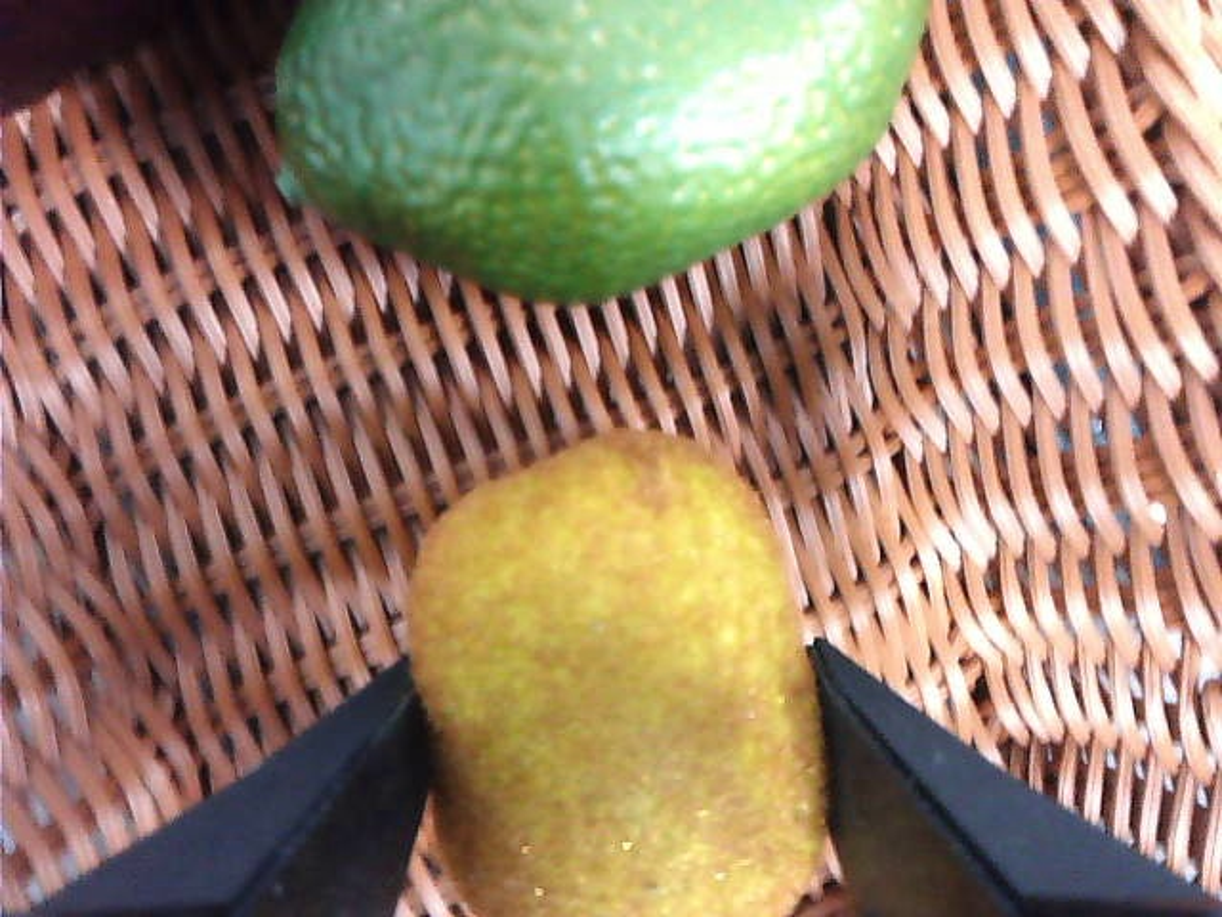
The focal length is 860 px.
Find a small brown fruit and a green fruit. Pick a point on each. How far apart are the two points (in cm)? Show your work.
Small brown fruit: pixel (615, 669), depth: about 9.8 cm
Green fruit: pixel (594, 125), depth: about 9.5 cm
Difference across the image: about 6.0 cm
Depth difference = 9.8 - 9.5 = 0.3 cm
Total distance = sqrt(difference across the image^2 + depth difference^2) = sqrt(6.0^2 + 0.3^2) = 6.0 cm
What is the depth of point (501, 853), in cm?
10.1
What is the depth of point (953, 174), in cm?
12.4
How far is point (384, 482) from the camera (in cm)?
14.3
